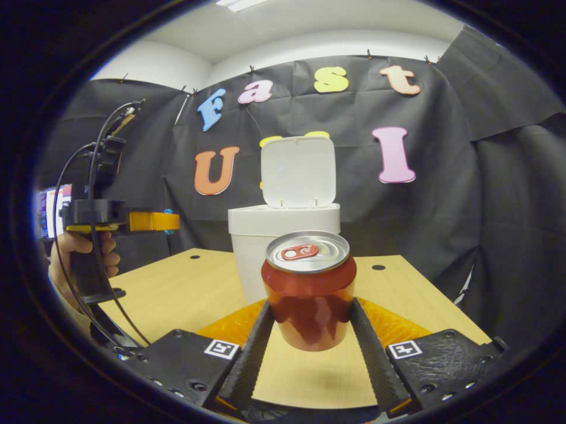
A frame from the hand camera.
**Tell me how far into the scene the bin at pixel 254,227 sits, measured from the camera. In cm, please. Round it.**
Roughly 31 cm.

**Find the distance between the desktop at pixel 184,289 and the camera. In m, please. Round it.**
Close to 0.53 m.

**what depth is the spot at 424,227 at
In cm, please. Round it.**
64 cm, roughly.

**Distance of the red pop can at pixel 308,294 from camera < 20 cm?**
yes

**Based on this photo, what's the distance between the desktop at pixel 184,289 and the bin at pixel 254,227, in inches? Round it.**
approx 18 in

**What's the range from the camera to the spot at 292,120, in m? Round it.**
Around 0.85 m.

